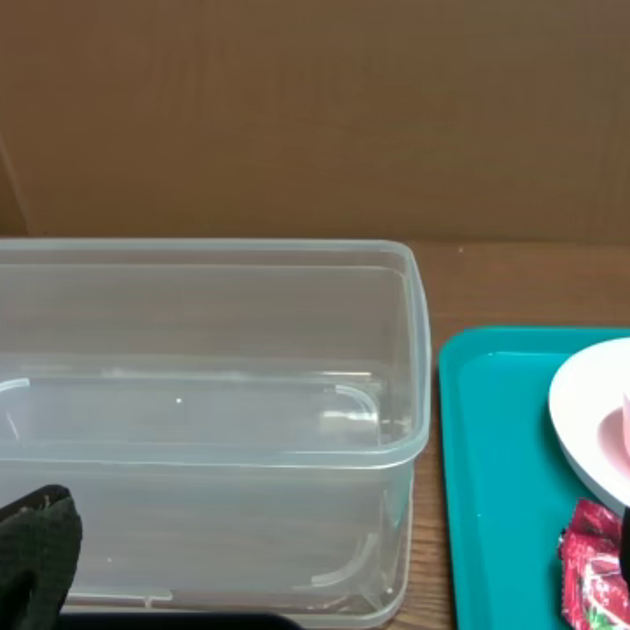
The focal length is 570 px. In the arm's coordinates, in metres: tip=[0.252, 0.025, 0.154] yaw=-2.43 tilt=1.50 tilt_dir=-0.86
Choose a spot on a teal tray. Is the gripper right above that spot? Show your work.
Teal tray: at (513, 487)
Spot straight below the gripper: below the image
Offset right in the image ≈ 0.088 m
Offset up in the image ≈ 0.158 m
Image right, in the arm's axes = (cos(yaw), sin(yaw)) = (cos(-2.43), sin(-2.43)) = (-0.757, -0.653)
Image up, in the arm's axes = (-sin(yaw), cos(yaw)) = (0.653, -0.757)
Move = offset right × image right + offset up × image up = 0.088 × (-0.757, -0.653) + 0.158 × (0.653, -0.757) = (0.037, -0.177) m
Goal = tip + move = (0.252, 0.025) + (0.037, -0.177) = (0.289, -0.152) m
Distance to move = √(0.037² + (-0.177)²) = 0.181 m
Lined up (within 0.02 m)? 0.181 ≥ 0.02, so no
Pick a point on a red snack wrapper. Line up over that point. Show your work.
Red snack wrapper: at (594, 588)
Spot straight below the gripper: below the image
Offset right in the image ≈ 0.104 m
Offset up in the image ≈ 0.089 m
Image right, in the arm's axes = (cos(yaw), sin(yaw)) = (cos(-2.43), sin(-2.43)) = (-0.757, -0.653)
Image up, in the arm's axes = (-sin(yaw), cos(yaw)) = (0.653, -0.757)
Move = offset right × image right + offset up × image up = 0.104 × (-0.757, -0.653) + 0.089 × (0.653, -0.757) = (-0.021, -0.135) m
Goal = tip + move = (0.252, 0.025) + (-0.021, -0.135) = (0.231, -0.110) m
Distance to move = √((-0.021)² + (-0.135)²) = 0.137 m
Lined up before the move (within 0.02 m)? 0.137 ≥ 0.02, so no
